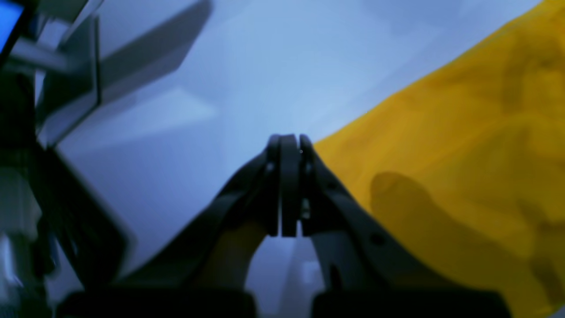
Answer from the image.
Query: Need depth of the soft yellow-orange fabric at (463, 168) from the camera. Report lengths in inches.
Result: That's 7 in.
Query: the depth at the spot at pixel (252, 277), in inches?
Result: Approximately 10 in.
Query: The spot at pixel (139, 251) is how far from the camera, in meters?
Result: Looks like 0.35 m.
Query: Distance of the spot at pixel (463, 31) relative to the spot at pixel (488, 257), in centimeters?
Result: Straight line: 16 cm.
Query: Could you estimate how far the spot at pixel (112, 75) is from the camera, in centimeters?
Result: It's about 45 cm away.
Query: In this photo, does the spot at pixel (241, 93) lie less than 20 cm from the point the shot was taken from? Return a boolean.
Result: false
